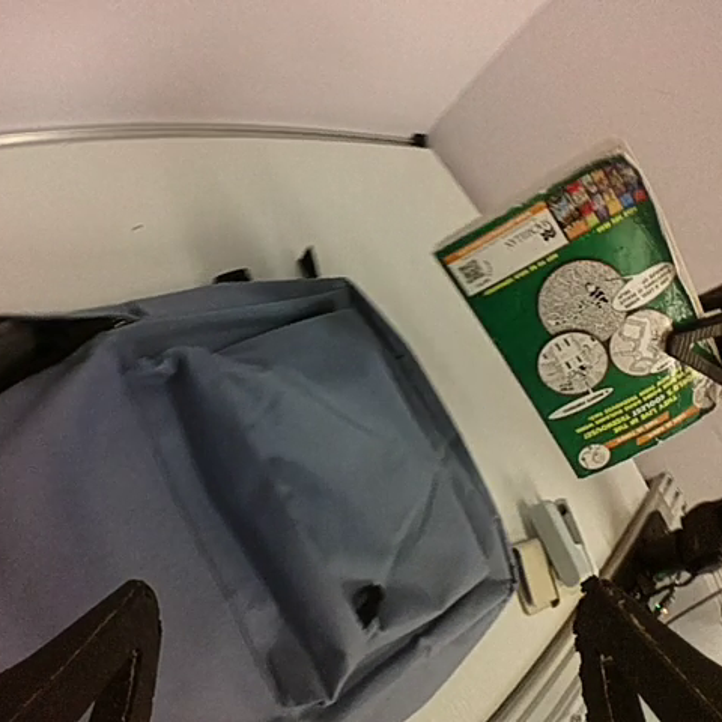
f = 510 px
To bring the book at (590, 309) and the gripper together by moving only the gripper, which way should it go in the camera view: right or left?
Right
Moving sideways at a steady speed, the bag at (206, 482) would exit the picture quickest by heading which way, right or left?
Left
